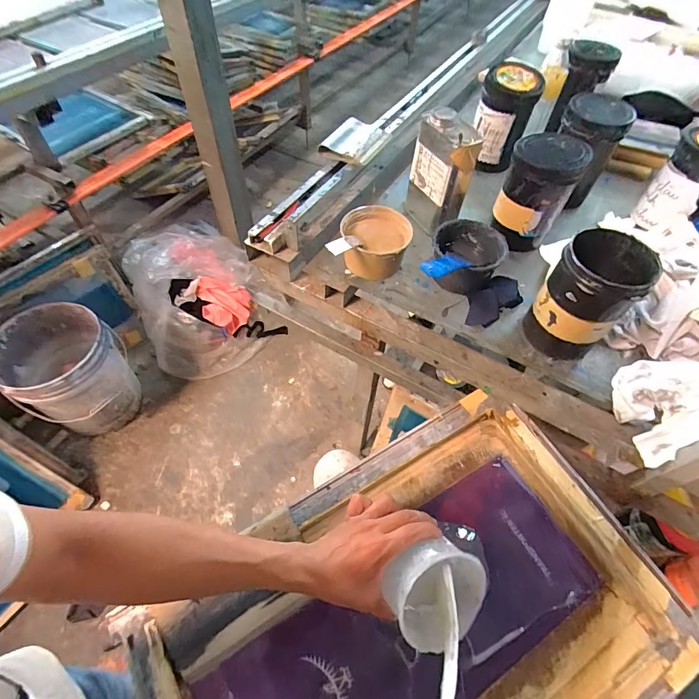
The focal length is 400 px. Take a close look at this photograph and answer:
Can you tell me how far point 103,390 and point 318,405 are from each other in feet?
2.310

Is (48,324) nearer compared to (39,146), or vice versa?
(39,146)

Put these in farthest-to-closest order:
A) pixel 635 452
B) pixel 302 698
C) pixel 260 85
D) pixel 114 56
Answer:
pixel 260 85, pixel 114 56, pixel 635 452, pixel 302 698

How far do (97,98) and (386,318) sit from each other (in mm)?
1429

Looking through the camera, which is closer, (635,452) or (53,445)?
(635,452)

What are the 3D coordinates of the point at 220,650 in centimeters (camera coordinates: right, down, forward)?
(-16.1, 37.5, 49.9)

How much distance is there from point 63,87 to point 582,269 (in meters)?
1.212

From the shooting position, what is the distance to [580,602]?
0.540 metres

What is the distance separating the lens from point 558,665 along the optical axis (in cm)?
50.6

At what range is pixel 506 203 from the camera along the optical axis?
691 millimetres

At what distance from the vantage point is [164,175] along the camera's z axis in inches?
74.54

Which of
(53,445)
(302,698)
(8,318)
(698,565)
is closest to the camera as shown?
(302,698)

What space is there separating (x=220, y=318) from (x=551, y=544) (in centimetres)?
131.5

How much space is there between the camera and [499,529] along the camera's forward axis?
594mm

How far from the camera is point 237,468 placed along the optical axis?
4.424 ft

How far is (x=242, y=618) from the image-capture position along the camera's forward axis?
512 millimetres

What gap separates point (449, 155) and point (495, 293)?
23.0 cm

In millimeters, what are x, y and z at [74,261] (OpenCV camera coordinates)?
(-840, -269, 1222)

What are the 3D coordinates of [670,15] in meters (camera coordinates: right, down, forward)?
(1.074, -1.115, 1.336)

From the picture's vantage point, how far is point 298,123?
231.1 cm

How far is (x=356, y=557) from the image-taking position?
423 mm

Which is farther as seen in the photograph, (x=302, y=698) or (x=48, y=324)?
(x=48, y=324)

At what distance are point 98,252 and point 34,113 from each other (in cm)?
46.5
